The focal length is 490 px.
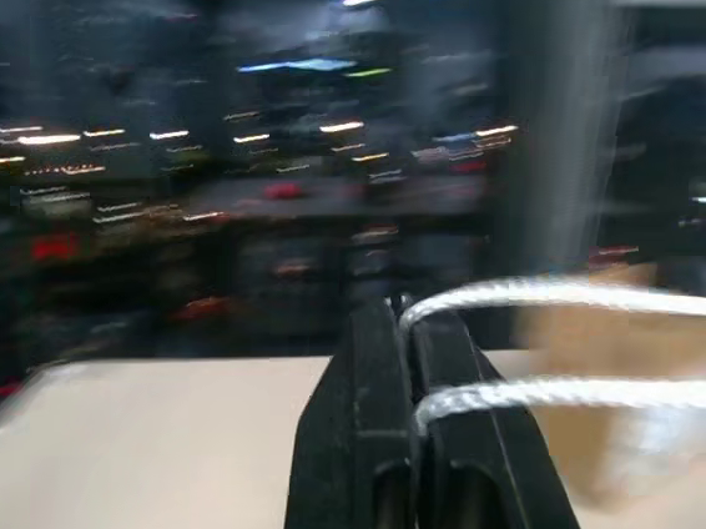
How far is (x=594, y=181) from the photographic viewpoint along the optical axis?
2.888 ft

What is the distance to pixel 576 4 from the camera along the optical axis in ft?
2.66

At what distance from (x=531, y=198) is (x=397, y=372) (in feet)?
2.97

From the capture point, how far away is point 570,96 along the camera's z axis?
0.82m

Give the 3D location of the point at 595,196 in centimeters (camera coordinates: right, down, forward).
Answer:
(45.0, -12.7, 91.5)

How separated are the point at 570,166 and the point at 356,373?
86.3cm

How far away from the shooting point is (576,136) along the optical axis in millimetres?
829

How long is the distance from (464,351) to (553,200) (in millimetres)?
848

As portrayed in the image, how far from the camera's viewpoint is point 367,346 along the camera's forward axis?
2.92 inches

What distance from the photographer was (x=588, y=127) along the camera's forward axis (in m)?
0.84

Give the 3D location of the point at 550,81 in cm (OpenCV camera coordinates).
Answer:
(34.5, -31.9, 86.2)

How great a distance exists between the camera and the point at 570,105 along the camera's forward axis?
82.3cm

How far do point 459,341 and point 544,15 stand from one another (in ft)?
3.11

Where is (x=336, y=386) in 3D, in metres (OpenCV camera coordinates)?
(-0.002, 0.017, 0.070)

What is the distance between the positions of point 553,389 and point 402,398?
2.4cm

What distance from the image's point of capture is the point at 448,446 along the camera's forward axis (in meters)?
0.06

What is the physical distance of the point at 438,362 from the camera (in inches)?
2.81
